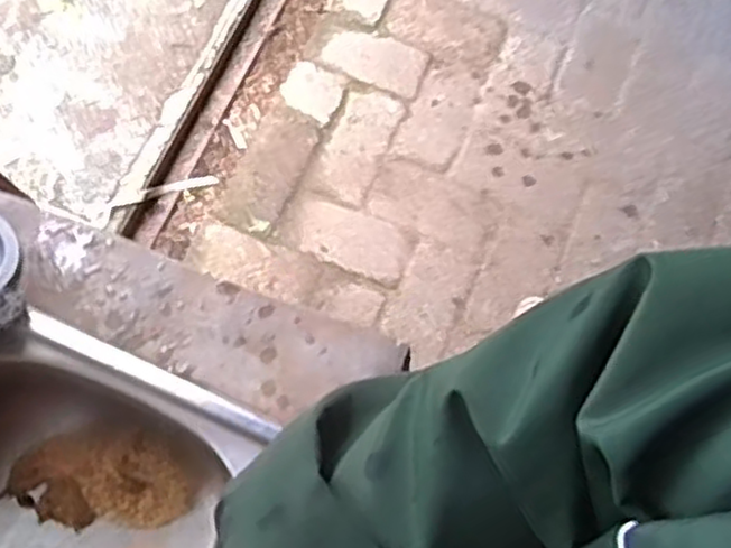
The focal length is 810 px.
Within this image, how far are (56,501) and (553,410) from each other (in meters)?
0.58

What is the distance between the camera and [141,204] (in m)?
1.42

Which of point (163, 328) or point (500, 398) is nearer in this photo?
point (500, 398)

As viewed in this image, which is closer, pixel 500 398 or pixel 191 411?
pixel 500 398

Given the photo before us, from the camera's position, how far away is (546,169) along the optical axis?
1.50 metres

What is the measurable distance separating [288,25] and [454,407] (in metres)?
1.34

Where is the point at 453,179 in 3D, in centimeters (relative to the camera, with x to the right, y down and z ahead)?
(16.4, -17.7, 147.9)

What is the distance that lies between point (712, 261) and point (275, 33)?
1381mm

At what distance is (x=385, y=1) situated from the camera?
1.56 m

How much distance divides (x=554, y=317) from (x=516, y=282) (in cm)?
114.5

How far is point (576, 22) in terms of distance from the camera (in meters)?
1.56

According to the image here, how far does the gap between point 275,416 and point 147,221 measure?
2.820ft

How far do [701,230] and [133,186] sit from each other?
3.199ft

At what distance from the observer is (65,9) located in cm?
149.4

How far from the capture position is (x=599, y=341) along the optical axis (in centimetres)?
29.9

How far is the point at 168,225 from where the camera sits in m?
1.45

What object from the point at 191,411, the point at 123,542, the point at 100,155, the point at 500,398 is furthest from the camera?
the point at 100,155

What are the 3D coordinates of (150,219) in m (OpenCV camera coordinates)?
(-0.379, -0.102, 1.442)

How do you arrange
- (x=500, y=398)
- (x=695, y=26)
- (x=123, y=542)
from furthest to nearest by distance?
(x=695, y=26) > (x=123, y=542) > (x=500, y=398)

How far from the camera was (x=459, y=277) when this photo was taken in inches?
56.19

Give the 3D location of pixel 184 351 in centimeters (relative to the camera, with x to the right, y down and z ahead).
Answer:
(-14.8, 6.1, 67.5)

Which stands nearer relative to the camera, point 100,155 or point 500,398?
point 500,398

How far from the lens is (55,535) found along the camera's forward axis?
767 mm
